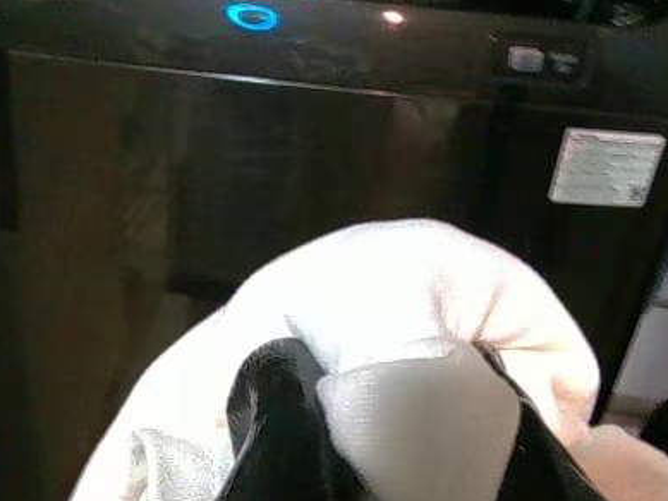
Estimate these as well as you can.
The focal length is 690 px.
the small label at x=605, y=169 how wide
Reply in plain English.
Measured across, the small label at x=605, y=169 comes to 2.2in.
At what distance from the camera does the small label at x=605, y=169 appear? Reply in plain English.
From the lens, the small label at x=605, y=169 is about 15.4in away.
